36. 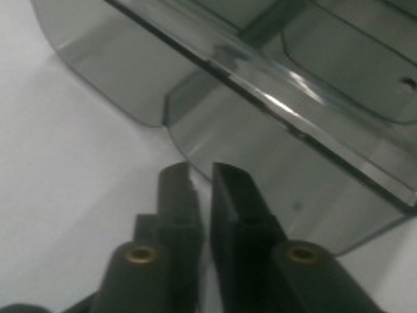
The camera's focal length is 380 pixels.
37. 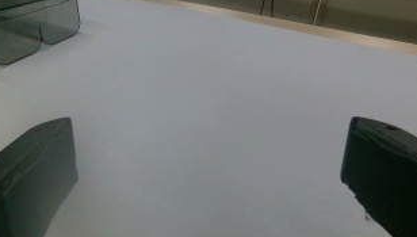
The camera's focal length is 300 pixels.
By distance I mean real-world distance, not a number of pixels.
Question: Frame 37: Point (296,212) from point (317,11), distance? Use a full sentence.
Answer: Point (317,11) lies at a distance from point (296,212) of about 144.2 centimetres.

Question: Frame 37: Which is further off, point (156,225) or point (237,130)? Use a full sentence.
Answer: Of the pair point (156,225) and point (237,130), the one farther out is point (237,130).

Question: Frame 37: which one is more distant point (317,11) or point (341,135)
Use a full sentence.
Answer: Of point (317,11) and point (341,135), the one sitting further away is point (317,11).

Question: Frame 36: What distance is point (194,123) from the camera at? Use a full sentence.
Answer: From the look of it, point (194,123) is 10.5 centimetres from the camera.

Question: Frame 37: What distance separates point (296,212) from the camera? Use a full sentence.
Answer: From the lens, point (296,212) is about 17.2 centimetres away.

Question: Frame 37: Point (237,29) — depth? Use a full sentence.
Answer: Point (237,29) appears at a camera distance of 39.2 centimetres.

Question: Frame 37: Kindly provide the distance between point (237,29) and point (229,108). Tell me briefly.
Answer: Straight-line distance, point (237,29) to point (229,108): 18.3 centimetres.

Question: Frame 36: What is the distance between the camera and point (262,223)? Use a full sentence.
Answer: Relative to the camera, point (262,223) sits at a depth of 7.4 centimetres.

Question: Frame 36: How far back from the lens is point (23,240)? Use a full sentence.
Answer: Point (23,240) sits 10.4 centimetres from the camera.

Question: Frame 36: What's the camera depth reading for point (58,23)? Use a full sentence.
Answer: From where the picture was taken, point (58,23) is about 11.8 centimetres away.

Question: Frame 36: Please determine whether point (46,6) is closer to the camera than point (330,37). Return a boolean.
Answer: True

